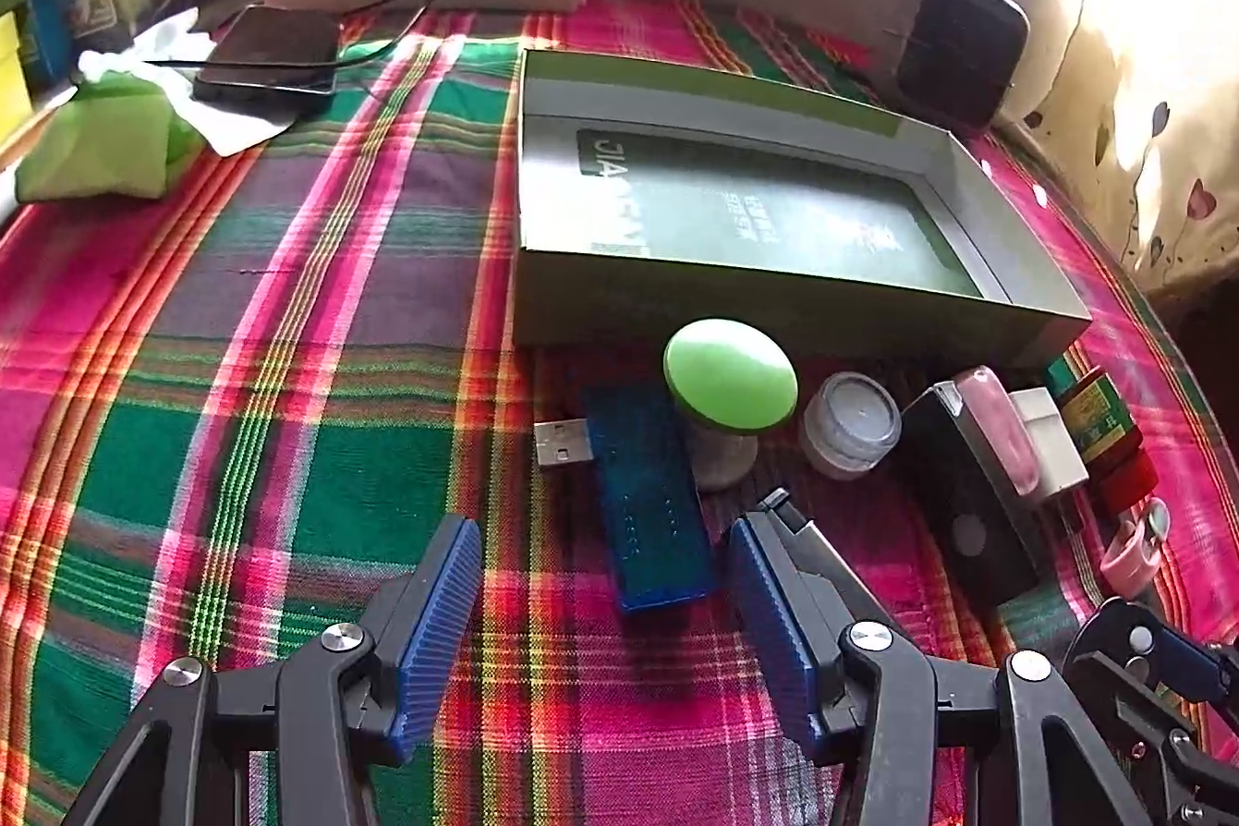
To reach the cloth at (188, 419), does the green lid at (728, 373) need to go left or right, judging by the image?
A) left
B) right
A
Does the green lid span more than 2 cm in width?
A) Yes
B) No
A
